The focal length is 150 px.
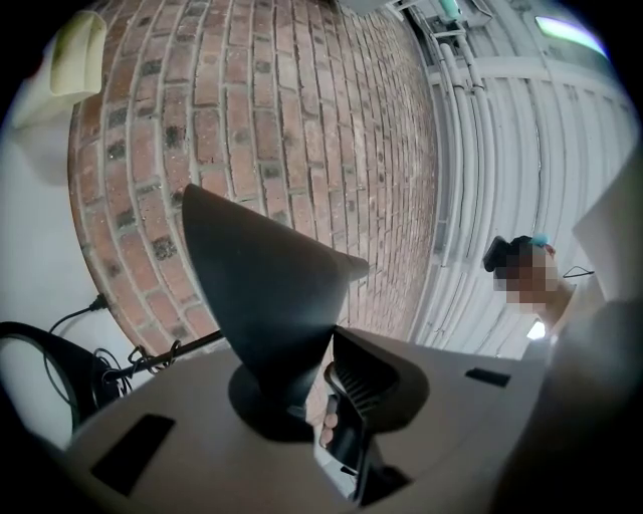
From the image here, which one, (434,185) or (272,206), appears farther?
(434,185)

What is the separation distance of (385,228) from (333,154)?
14.78 inches

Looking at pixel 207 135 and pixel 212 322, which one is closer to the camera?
pixel 207 135

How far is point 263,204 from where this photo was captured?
0.288 m

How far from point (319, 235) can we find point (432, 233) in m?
1.254

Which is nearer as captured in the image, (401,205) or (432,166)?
(401,205)

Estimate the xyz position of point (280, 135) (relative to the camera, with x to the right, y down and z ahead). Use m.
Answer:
(-0.088, -0.256, 0.262)

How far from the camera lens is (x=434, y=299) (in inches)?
55.05

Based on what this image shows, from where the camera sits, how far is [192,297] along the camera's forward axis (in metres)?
0.239

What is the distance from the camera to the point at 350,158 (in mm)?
392

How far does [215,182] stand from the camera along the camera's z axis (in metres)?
0.220

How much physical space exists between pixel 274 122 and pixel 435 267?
5.747 ft

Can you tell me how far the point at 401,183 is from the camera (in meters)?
0.608

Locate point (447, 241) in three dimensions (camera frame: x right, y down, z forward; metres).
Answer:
(1.095, -0.134, 1.110)

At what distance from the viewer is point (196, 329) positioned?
25.2 centimetres

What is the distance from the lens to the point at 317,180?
350mm

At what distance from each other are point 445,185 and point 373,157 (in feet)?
3.731

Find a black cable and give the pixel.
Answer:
(149,359)
